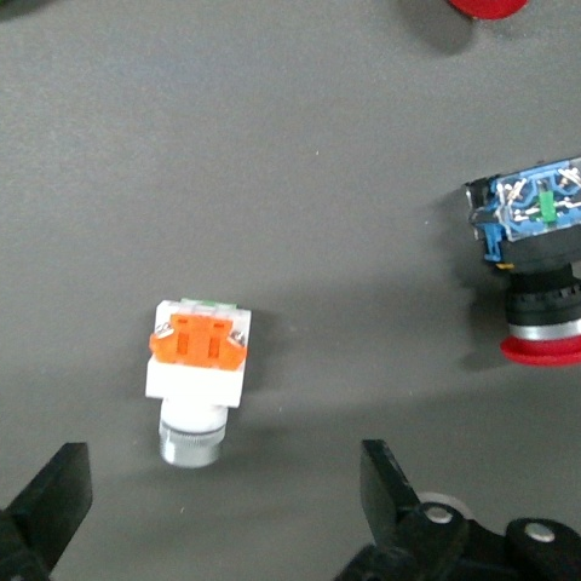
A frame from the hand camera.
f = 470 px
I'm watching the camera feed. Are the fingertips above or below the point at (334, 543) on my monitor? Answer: Above.
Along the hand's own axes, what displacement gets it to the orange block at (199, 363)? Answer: Left: 1.1 cm, up: 3.5 cm and forward: 1.6 cm.
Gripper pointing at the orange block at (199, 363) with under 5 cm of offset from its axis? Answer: Yes.
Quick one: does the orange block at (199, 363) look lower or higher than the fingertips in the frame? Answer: Higher.
